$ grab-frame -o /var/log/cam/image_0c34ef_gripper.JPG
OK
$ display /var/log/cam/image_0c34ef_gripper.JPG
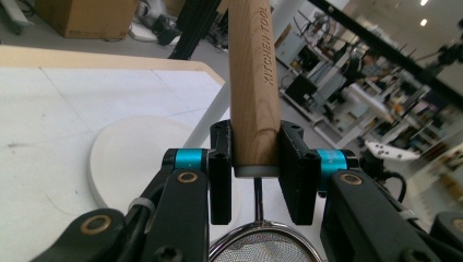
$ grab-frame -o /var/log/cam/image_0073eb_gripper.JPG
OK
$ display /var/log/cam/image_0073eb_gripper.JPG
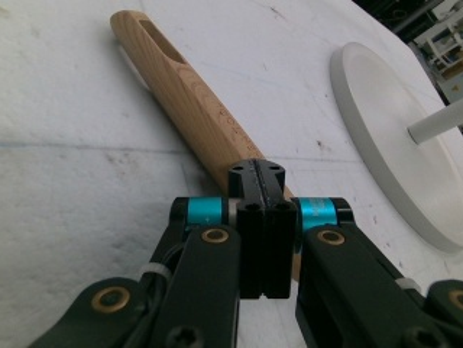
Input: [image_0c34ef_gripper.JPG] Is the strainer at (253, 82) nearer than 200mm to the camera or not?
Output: Yep.
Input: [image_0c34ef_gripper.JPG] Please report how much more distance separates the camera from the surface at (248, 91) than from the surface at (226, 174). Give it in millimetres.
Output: 25mm.
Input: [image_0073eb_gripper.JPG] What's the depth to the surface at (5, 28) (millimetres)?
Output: 95mm.
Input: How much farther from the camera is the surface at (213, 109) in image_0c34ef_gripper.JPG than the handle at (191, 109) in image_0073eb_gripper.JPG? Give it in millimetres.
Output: 165mm.
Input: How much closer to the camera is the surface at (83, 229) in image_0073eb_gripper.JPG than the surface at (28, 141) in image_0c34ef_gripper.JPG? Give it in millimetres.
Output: 160mm.
